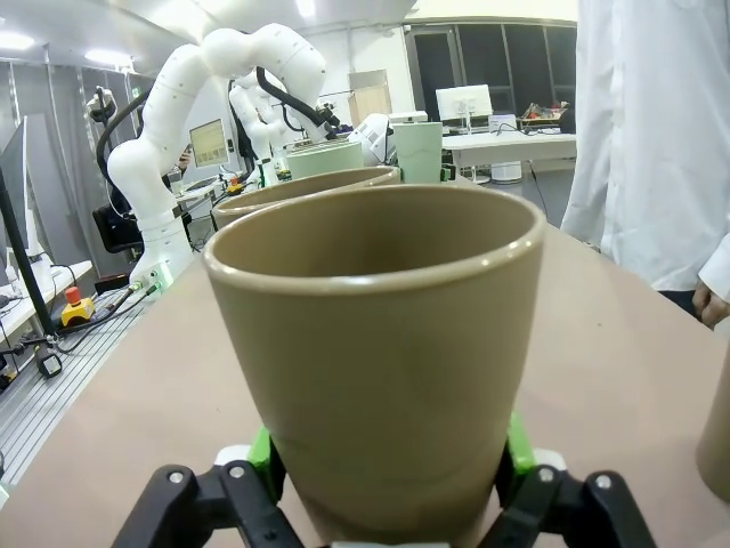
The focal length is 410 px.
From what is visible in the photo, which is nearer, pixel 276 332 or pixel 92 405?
pixel 276 332

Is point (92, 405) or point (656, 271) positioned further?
point (656, 271)

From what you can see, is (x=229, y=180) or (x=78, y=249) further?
(x=78, y=249)

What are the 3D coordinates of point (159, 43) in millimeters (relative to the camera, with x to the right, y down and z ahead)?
(-2675, -3149, 4150)

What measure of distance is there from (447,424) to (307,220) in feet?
0.243

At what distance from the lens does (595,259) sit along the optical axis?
43.6cm

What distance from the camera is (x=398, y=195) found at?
0.123m

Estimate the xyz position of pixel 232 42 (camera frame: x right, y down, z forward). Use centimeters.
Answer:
(-29.2, -53.4, 74.8)

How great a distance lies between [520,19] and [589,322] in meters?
7.272

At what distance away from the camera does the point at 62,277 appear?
3.170ft

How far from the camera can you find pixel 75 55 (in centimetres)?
333.8

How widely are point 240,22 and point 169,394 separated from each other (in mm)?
5511

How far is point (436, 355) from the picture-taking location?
6.6 centimetres

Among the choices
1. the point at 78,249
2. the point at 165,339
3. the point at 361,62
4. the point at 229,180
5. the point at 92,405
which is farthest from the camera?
the point at 361,62

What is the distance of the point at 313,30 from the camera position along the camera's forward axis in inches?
210.49

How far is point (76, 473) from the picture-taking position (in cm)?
24.2

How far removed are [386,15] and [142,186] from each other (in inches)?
232.38

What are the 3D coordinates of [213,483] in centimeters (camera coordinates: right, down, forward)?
(-3.9, 5.0, 9.2)

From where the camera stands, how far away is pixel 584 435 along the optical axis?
216 millimetres

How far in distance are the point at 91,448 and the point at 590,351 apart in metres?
0.417

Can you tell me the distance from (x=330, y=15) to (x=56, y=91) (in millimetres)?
3711

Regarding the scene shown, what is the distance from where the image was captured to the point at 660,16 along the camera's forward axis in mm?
371

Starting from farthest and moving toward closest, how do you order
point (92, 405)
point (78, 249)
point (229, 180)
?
point (78, 249) > point (229, 180) > point (92, 405)
